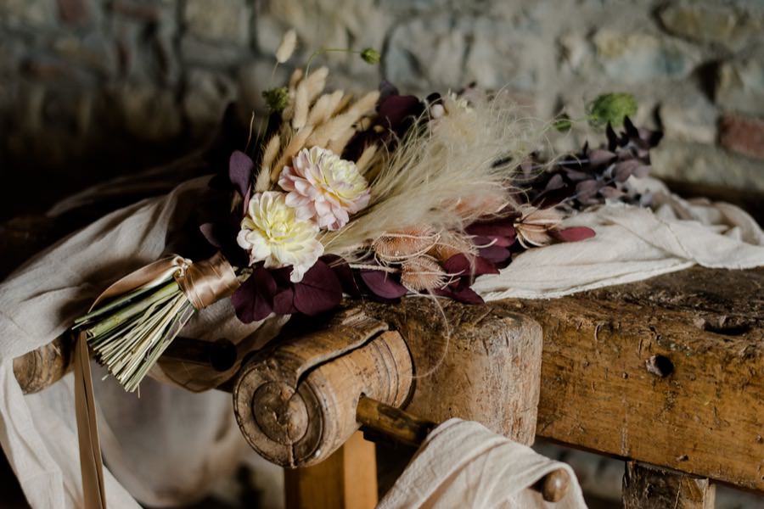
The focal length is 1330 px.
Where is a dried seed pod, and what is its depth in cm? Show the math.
Pixel: (404, 243)
Edge pixels: (374, 250), (439, 236)
Span in pixels = sqrt((439 - 374)**2 + (250 - 236)**2) = 66 px
Real span ~ 5.6 cm
Distance = focal length * real span / span in pixels = 1330 * 5.6 / 66 = 112.8 cm
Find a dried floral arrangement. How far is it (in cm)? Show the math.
Pixel: (367, 209)
Edge pixels: (78, 320), (651, 133)
Span in pixels = sqrt((651 - 78)**2 + (320 - 133)**2) = 603 px
Real span ~ 51.7 cm
Distance = focal length * real span / span in pixels = 1330 * 51.7 / 603 = 114.0 cm
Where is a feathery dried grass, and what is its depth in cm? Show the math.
Pixel: (443, 171)
Edge pixels: (326, 251), (530, 119)
Span in pixels = sqrt((530 - 326)**2 + (251 - 119)**2) = 243 px
Real span ~ 21.0 cm
Distance = focal length * real span / span in pixels = 1330 * 21.0 / 243 = 114.9 cm
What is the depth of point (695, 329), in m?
1.103
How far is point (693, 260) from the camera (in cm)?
124.8
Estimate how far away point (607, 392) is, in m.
1.108
